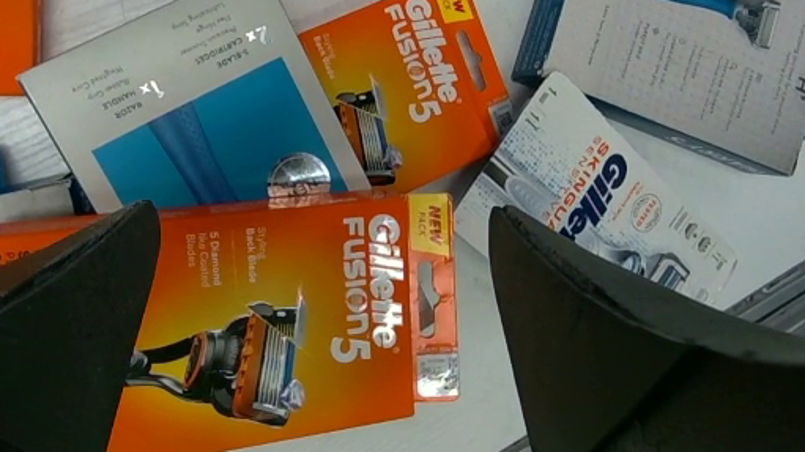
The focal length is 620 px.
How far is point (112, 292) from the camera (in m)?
0.120
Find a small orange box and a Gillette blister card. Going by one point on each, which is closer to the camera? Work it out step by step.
Small orange box: pixel (295, 322), depth ≈ 25.8 cm
Gillette blister card: pixel (564, 167), depth ≈ 34.1 cm
Comparison: 25.8 < 34.1
Answer: small orange box
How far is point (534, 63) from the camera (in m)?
0.345
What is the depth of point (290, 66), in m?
0.273
